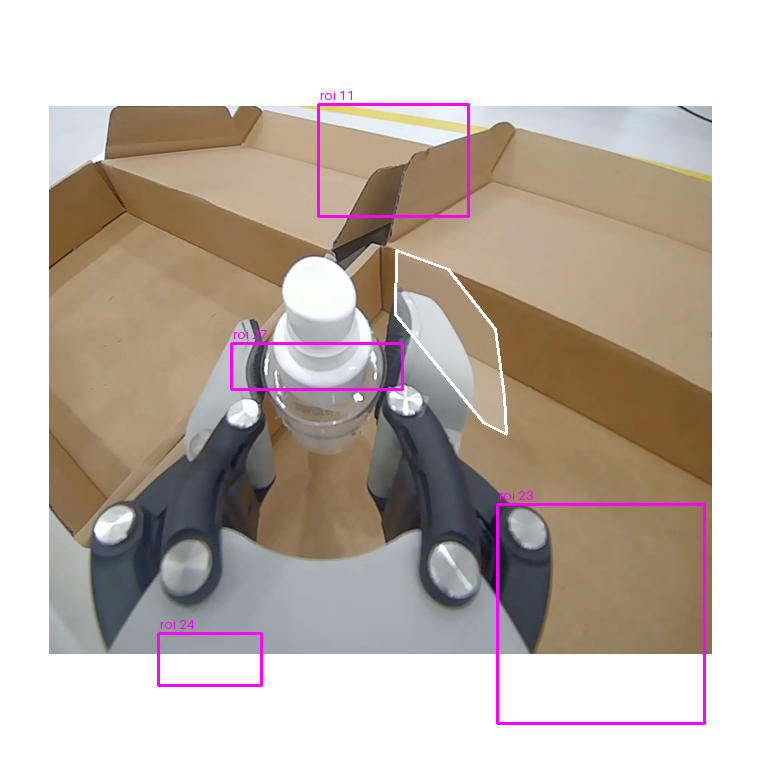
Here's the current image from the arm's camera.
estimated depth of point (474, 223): 26.8 cm
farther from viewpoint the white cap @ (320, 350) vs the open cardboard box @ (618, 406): the open cardboard box
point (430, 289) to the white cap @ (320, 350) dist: 16.4 cm
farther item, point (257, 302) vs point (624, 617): point (257, 302)
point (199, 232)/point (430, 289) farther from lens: point (199, 232)
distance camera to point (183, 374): 26.1 cm
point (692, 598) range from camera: 20.1 cm
